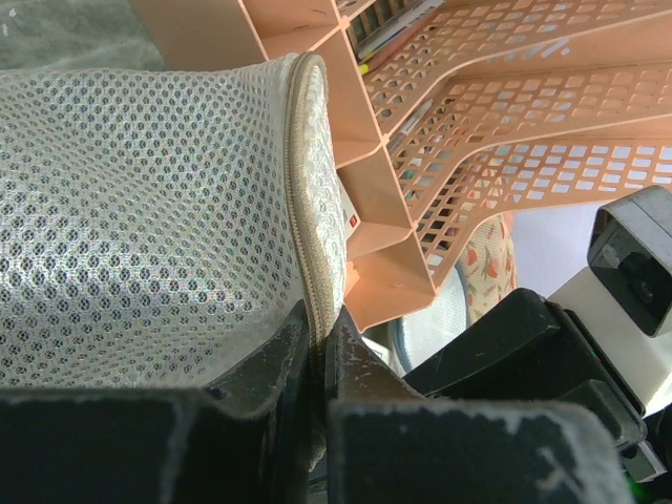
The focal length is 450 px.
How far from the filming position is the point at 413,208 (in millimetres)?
375

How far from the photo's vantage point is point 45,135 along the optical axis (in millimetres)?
150

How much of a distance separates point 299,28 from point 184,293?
0.670 feet

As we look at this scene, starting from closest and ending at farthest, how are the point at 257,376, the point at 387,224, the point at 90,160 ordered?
the point at 257,376, the point at 90,160, the point at 387,224

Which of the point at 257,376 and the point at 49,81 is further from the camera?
the point at 49,81

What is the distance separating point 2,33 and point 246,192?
0.541ft

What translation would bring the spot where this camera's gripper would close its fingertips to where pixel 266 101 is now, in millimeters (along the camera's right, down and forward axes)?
(-20, -70, 5)

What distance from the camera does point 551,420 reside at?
0.033 metres

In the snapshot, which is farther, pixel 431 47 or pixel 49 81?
pixel 431 47

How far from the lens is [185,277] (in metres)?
0.138

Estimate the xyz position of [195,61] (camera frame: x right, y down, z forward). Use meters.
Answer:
(-0.080, -0.109, 0.260)

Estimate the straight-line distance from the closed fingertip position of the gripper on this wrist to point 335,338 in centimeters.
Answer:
4.3

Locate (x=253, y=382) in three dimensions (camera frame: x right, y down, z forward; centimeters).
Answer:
(-1.5, 2.3, 8.1)

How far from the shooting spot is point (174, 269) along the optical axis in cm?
13.8

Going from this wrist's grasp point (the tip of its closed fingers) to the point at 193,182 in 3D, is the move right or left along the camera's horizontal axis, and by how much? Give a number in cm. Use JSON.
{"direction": "left", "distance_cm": 4.4}

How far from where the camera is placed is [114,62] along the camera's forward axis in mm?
254

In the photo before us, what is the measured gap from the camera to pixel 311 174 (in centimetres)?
13.7

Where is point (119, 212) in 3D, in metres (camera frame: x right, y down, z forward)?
(-0.067, -0.012, 0.141)

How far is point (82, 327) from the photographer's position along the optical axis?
13.2 centimetres

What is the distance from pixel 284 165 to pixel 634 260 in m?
0.128

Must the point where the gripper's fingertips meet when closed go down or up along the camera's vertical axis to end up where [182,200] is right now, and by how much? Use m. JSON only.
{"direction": "up", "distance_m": 0.036}

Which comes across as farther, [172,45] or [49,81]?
[172,45]

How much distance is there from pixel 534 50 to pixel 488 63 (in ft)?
0.160

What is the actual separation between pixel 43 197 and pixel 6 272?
0.96 inches

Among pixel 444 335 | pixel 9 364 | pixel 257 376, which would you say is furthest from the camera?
pixel 444 335

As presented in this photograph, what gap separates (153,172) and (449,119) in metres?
0.382

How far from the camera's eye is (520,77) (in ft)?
1.542
